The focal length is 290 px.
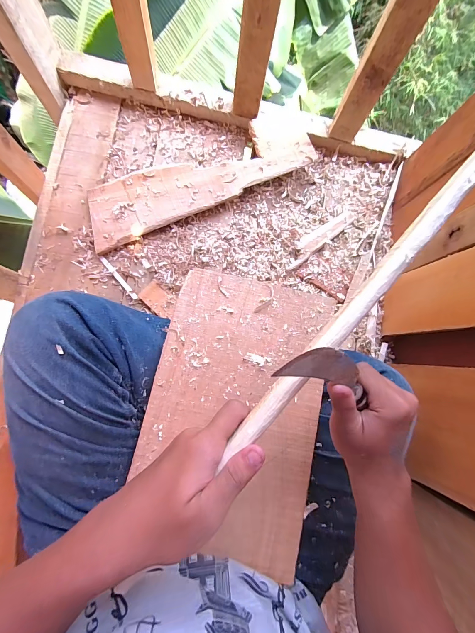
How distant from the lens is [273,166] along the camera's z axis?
582 mm

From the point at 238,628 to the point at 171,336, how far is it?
0.26m

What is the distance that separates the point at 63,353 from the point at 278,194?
1.657 feet

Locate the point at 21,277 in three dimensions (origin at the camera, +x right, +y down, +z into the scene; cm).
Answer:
(-40.1, -7.2, 54.5)

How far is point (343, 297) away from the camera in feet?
1.92

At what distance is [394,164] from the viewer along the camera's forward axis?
0.63 m

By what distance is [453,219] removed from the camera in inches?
17.74

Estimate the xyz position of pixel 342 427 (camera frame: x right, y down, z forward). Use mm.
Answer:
(88, 93, 248)

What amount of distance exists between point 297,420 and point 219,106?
601 millimetres

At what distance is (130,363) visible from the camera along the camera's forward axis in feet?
1.13

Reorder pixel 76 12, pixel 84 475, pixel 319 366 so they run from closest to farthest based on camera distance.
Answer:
pixel 319 366 → pixel 84 475 → pixel 76 12

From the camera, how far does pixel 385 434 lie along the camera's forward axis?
244 mm

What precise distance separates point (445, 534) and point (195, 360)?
39.2 cm

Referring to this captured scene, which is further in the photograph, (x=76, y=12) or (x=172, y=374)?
(x=76, y=12)

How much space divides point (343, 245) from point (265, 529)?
1.678 ft

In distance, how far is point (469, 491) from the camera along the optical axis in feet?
1.13

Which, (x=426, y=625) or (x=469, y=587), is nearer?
(x=426, y=625)

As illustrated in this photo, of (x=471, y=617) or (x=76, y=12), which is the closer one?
(x=471, y=617)

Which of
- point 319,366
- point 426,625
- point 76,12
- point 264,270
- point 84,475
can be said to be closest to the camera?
point 319,366

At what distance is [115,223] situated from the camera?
1.834 ft

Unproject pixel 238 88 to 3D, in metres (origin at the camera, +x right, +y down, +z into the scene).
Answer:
(0.002, -0.419, 0.539)

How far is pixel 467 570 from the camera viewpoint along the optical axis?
1.131 ft

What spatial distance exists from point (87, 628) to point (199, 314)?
30.2 cm
